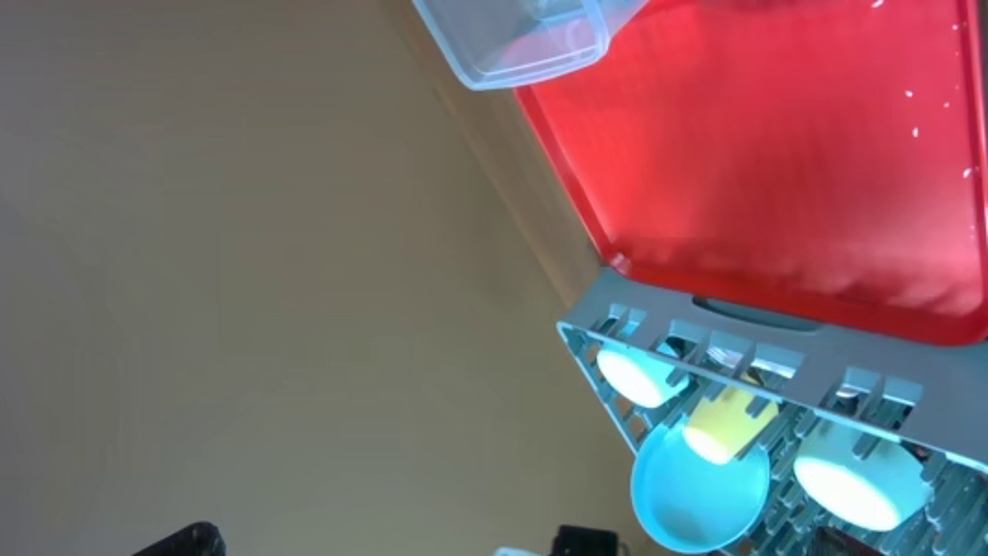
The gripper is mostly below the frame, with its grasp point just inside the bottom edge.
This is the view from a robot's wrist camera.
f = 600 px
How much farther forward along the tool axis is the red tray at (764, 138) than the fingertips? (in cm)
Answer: 40 centimetres ahead.
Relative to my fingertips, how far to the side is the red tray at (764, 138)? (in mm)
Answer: About 186 millimetres to the right, I think.
